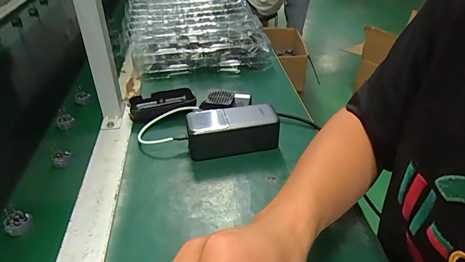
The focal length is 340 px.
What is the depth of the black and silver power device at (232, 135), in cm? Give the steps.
Endpoints: (188, 137), (279, 124)
Physical span: about 13.6 cm
Apparent span = sqrt((279 - 188)^2 + (137 - 124)^2) = 92 px
Distance from the camera = focal length * physical span / apparent span = 340 * 13.6 / 92 = 50.3 cm
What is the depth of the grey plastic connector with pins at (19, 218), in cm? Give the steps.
Endpoints: (11, 205), (12, 236)
Physical span: about 3.7 cm
Apparent span = sqrt((12 - 11)^2 + (236 - 205)^2) = 31 px
Distance from the camera = focal length * physical span / apparent span = 340 * 3.7 / 31 = 40.6 cm
